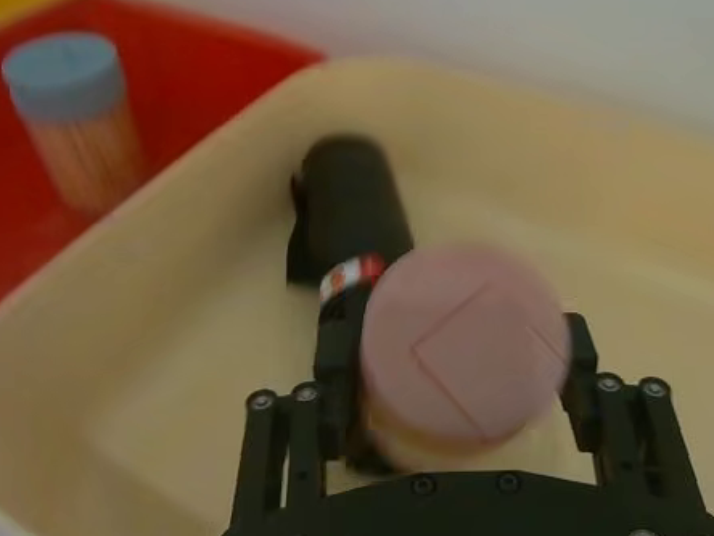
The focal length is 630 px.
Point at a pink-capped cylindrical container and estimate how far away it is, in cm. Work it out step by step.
Pixel: (455, 351)
Opposite edges: (361, 335), (568, 356)
Size in the image = sqrt((568 - 361)^2 + (356 - 335)^2) = 208 px
Real size ≈ 5.0 cm
Depth = focal length * real size / size in the image = 630 * 5.0 / 208 = 15.1 cm
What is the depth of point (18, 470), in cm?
19.1
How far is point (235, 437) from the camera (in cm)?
24.8
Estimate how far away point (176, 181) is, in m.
0.24
